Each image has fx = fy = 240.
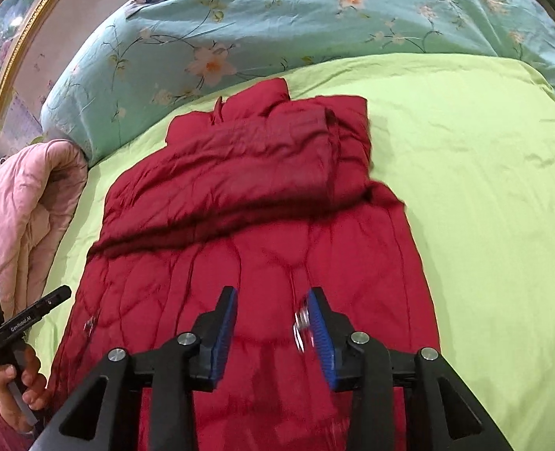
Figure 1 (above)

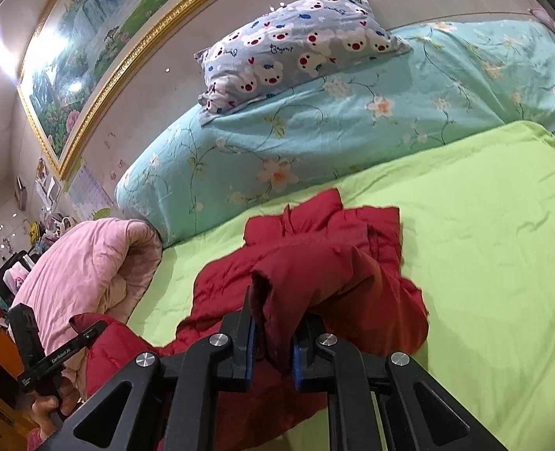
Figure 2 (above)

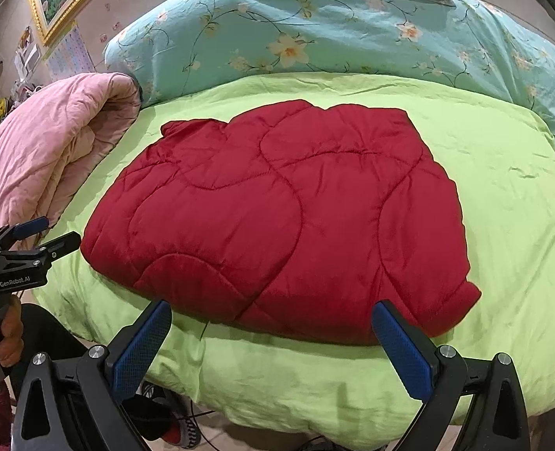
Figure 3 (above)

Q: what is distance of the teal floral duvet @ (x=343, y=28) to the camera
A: 43.4 centimeters
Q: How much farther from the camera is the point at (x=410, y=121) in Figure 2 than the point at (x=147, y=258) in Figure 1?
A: 20.5 centimeters
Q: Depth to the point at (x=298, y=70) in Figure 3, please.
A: 55.9 centimeters
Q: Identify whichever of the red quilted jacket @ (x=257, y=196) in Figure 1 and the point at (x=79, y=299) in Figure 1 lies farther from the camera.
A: the point at (x=79, y=299) in Figure 1
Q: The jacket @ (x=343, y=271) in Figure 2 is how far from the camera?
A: 10.1 centimeters
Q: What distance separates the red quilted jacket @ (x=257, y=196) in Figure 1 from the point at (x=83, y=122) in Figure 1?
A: 68.5 centimeters
